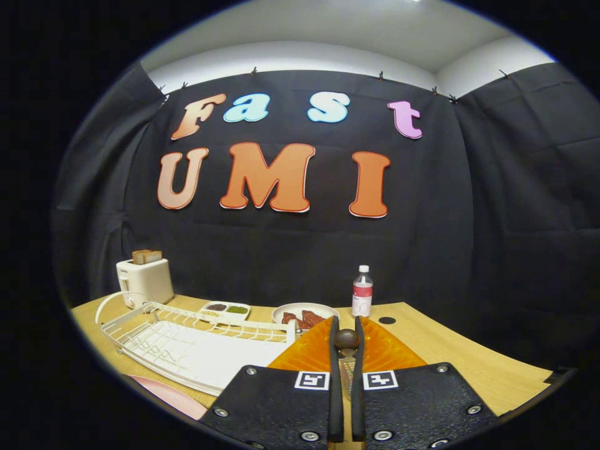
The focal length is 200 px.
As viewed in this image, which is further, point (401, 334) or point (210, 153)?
point (210, 153)

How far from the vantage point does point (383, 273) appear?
2.270 feet

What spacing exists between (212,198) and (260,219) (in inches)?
8.92

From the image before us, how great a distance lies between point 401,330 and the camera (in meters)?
0.419

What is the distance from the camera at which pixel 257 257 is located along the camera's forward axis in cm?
71.2

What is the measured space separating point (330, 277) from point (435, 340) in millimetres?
429

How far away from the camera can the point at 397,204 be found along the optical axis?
0.717 meters

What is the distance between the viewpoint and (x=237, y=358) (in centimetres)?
30.3

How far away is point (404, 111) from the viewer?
760mm

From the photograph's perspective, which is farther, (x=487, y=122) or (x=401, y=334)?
(x=487, y=122)

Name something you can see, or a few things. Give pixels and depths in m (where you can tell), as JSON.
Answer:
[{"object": "white toaster", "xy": [145, 281]}, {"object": "white two-part dish", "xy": [225, 309], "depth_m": 0.554}, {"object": "white wire dish rack", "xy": [189, 344]}, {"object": "rounded dark knob", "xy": [346, 341]}, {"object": "pink plate", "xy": [174, 394]}, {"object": "orange ribbed translucent basket", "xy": [390, 353]}]

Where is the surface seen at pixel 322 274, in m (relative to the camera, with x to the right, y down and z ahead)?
(0.074, 0.200, 0.698)

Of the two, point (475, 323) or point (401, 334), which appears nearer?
point (401, 334)

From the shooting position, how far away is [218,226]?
2.392 feet

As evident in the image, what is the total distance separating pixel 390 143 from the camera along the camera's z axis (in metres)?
0.744

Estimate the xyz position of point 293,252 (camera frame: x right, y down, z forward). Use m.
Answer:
(-0.025, 0.108, 0.710)

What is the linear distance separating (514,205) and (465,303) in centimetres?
54.9

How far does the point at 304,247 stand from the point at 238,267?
10.14 inches
